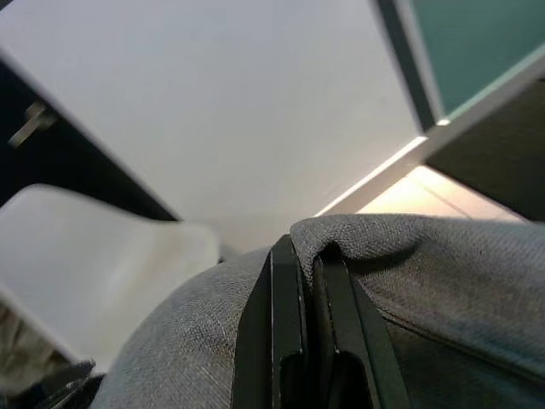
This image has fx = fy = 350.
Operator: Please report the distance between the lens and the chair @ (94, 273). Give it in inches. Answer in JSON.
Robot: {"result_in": 36}
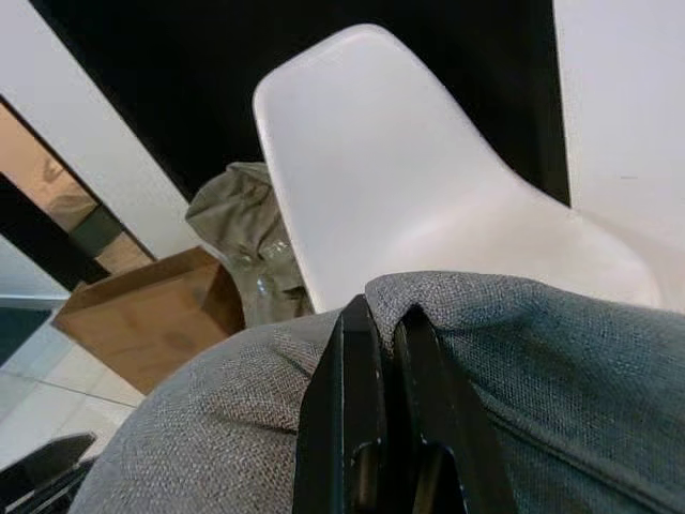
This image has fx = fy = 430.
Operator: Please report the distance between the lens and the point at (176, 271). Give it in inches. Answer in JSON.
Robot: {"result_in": 43}
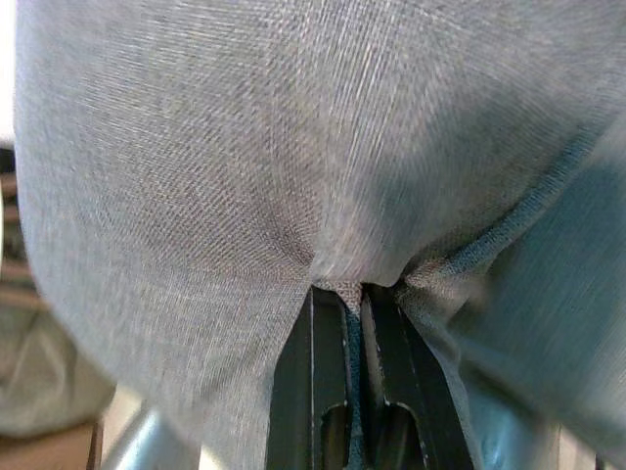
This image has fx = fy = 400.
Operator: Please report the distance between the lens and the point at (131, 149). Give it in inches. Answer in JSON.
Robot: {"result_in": 3}
